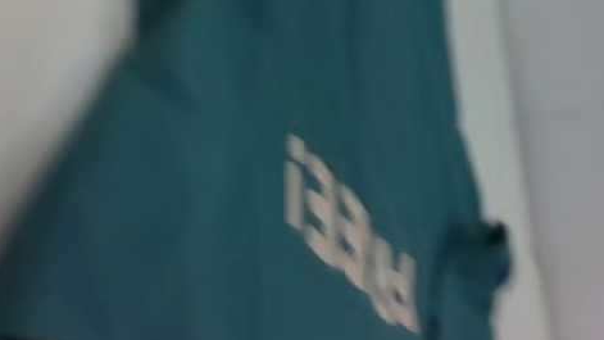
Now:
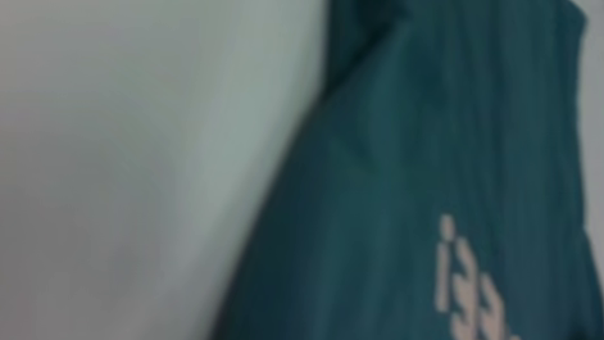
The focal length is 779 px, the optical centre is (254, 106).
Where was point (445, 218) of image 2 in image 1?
[293, 138]
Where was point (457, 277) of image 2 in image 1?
[311, 193]
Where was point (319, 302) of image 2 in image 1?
[122, 244]
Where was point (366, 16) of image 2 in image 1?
out of view
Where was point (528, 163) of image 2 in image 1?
[390, 74]
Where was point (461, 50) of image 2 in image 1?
out of view
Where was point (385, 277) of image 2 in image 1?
[218, 207]
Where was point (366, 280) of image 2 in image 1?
[186, 214]
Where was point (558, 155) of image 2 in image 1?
[425, 62]
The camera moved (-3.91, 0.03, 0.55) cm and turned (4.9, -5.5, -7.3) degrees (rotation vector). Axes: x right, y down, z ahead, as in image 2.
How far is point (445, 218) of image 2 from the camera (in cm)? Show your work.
Same point in image 1: (293, 138)
Lens distortion: small
With the camera's turn undone = (293, 138) rotated by (-4.9, 5.5, 7.3) degrees = (360, 215)
Disparity in x = 360 - 445 = -85 px
Pixels from centre = 360 - 254 = 106 px
Depth = (focal length * move right - pixels from centre * move ahead) / disparity = (779 * (-3.91) - 106 * 0.55) / (-85) = (-3045.89 - 58.3) / (-85) = -3104.19 / (-85) = 36.5 cm
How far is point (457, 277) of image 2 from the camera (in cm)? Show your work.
Same point in image 1: (311, 193)
Lens distortion: small
With the camera's turn undone = (311, 193) rotated by (-4.9, 5.5, 7.3) degrees = (372, 274)
Disparity in x = 372 - 457 = -85 px
Pixels from centre = 372 - 254 = 118 px
Depth = (focal length * move right - pixels from centre * move ahead) / disparity = (779 * (-3.91) - 118 * 0.55) / (-85) = (-3045.89 - 64.9) / (-85) = -3110.79 / (-85) = 36.6 cm
